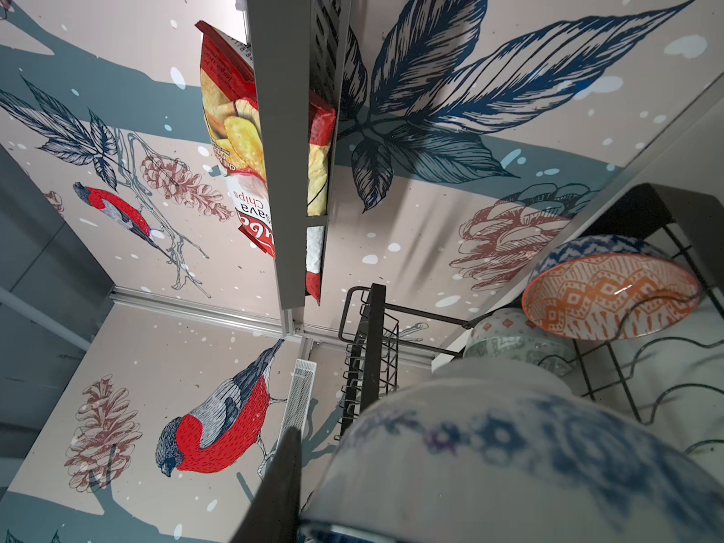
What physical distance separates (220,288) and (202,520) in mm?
493

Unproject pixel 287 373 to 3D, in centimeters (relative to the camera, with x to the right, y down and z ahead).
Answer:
(-21.1, 26.4, 83.8)

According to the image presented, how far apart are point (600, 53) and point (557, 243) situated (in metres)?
0.240

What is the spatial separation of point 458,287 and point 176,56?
58.9 cm

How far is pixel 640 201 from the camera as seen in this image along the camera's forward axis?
27.9cm

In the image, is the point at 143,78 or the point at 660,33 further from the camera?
the point at 143,78

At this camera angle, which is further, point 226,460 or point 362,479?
point 226,460

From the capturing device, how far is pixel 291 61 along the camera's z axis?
18.7 centimetres

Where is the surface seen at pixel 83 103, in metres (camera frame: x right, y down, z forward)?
(-0.416, -0.235, 0.413)

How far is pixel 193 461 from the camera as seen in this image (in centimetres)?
70.0

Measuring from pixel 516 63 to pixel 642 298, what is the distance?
247mm

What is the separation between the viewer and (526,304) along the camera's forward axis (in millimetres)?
318

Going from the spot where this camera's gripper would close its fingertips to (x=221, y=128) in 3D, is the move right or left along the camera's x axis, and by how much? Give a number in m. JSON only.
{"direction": "left", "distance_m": 0.129}

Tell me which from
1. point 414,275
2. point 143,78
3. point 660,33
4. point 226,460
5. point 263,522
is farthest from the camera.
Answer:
point 226,460

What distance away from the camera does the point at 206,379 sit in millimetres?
792

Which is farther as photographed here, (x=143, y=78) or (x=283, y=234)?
(x=143, y=78)

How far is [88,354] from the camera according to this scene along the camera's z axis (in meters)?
0.762

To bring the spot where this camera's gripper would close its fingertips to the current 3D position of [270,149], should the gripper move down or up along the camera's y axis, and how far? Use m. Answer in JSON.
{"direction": "up", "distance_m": 0.138}

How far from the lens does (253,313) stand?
861 mm

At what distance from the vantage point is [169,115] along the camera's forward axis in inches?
16.39

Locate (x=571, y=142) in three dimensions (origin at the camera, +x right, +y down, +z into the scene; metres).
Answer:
(0.248, -0.145, 0.388)

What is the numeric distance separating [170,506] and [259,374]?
1.047 ft

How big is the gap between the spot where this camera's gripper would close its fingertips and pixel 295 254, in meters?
0.271

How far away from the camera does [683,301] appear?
0.267m

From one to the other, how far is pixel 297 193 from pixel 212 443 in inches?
28.26

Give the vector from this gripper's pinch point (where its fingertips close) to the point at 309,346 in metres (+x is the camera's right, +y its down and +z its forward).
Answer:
(-0.143, 0.150, 0.763)

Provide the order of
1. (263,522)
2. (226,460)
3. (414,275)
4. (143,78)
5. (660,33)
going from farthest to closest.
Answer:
1. (226,460)
2. (414,275)
3. (143,78)
4. (660,33)
5. (263,522)
